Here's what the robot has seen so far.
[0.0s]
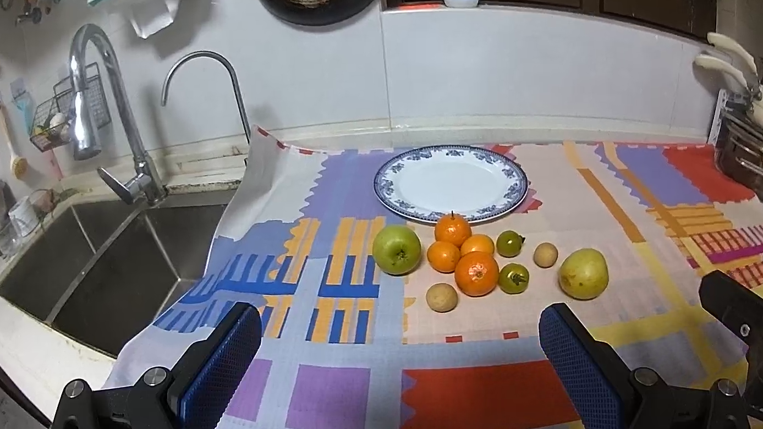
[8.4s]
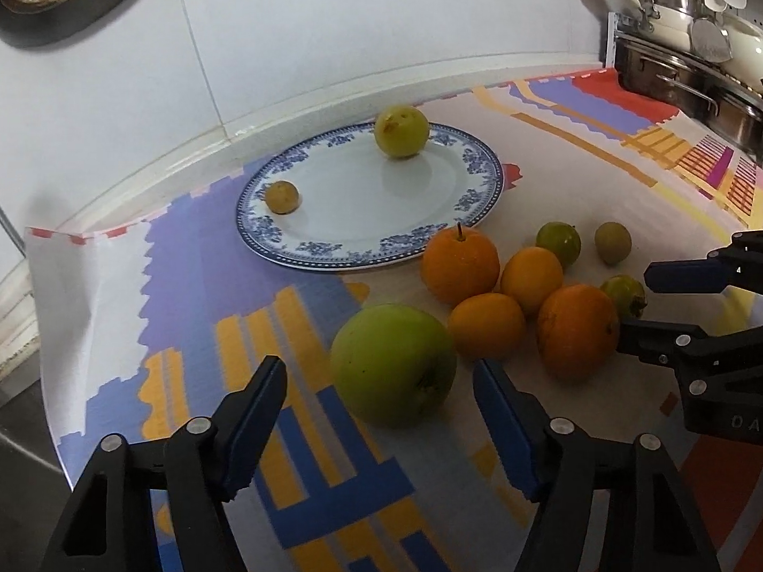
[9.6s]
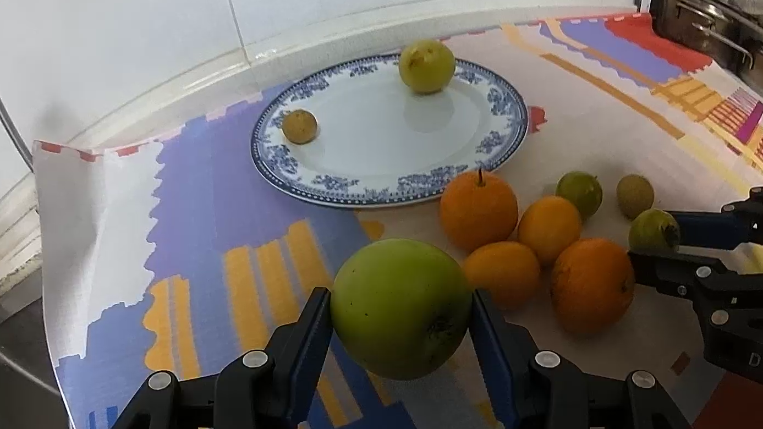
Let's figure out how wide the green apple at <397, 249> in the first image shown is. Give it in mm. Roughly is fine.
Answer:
49
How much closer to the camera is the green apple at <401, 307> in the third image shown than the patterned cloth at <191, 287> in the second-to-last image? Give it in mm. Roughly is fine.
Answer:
120
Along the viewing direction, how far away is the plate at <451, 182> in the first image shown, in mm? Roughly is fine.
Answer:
486
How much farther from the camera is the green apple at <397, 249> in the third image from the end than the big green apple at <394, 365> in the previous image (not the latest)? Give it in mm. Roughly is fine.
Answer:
217
